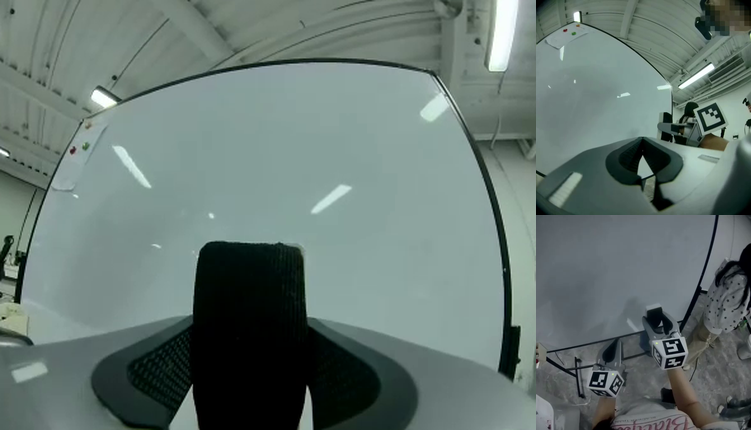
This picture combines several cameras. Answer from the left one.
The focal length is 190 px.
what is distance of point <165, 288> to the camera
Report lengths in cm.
24.0

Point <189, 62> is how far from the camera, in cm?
131.9

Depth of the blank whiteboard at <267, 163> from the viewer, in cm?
28.5

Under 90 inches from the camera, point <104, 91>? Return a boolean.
True

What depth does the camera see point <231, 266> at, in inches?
3.3

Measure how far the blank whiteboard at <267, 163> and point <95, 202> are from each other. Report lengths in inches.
14.5

